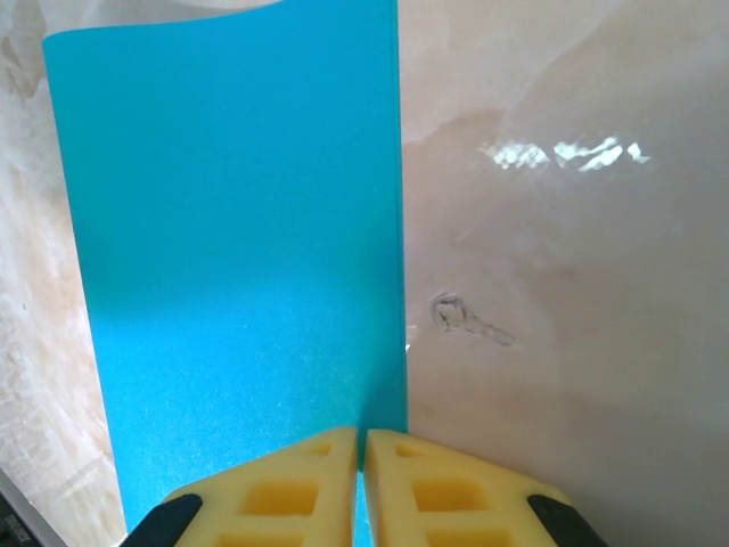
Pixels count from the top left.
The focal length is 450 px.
Find the depth of the surface at (490, 201).
1: 0.064 m 2: 0.033 m

1

Is the surface at (582, 111) at less than 0.03 m from the camera?
1: No 2: Yes

1

Give the depth of the surface at (442, 383) relative to the camera.
1: 0.077 m 2: 0.052 m

1

How far does the camera sit from the surface at (562, 324)?
1: 0.016 m 2: 0.032 m 3: 0.062 m

3

Given the surface at (124, 406) and the surface at (465, 195), return the one closer to the camera.
1: the surface at (124, 406) 2: the surface at (465, 195)

2

Tell me the distance between the camera and the surface at (172, 244).
1: 0.109 m 2: 0.051 m 3: 0.024 m

1

